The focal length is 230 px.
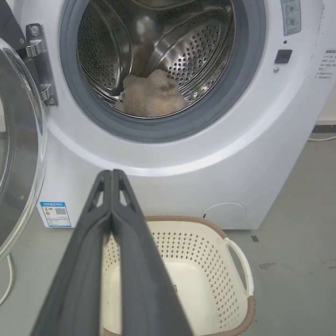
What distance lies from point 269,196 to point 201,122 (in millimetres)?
273

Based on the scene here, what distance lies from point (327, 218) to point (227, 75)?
603mm

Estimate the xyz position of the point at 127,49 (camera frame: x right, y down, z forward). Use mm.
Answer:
(-122, -366, 698)

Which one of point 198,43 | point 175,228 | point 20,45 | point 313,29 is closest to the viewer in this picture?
point 20,45

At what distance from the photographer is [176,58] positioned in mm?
711

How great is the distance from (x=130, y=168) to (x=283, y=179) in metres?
0.354

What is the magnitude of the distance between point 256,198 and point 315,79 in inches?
11.13

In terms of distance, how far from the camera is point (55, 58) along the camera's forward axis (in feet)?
1.212

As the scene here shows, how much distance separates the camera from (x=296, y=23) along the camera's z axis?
0.402m

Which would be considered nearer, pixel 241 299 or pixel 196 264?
pixel 241 299

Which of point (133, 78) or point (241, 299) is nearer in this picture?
point (241, 299)

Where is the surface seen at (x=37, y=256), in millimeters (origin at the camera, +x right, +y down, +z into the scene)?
(-354, 246, 551)

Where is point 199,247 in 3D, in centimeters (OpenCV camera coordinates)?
(7.6, 19.5, 57.3)

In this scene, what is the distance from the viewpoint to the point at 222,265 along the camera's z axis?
1.671 ft

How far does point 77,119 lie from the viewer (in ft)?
1.439

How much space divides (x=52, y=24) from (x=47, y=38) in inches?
0.95

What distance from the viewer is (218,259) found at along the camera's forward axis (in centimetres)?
52.7

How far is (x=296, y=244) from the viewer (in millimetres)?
709

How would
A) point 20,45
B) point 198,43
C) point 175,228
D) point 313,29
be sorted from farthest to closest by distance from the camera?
1. point 198,43
2. point 175,228
3. point 313,29
4. point 20,45

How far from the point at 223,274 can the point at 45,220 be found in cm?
47.1

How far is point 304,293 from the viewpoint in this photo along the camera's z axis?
601mm

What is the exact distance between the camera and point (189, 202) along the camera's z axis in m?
0.586

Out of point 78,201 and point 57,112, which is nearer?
point 57,112
